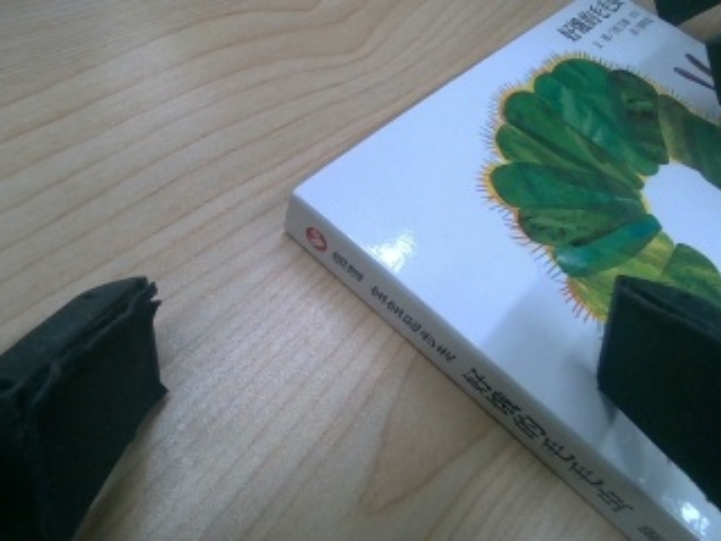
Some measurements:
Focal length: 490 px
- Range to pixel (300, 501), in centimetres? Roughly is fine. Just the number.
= 9
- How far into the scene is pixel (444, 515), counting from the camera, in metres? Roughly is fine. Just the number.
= 0.10
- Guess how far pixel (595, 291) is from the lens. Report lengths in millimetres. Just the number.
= 113
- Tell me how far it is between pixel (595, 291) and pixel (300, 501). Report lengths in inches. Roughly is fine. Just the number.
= 3
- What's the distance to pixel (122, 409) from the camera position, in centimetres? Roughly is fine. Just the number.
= 7
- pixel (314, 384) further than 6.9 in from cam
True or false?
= False.
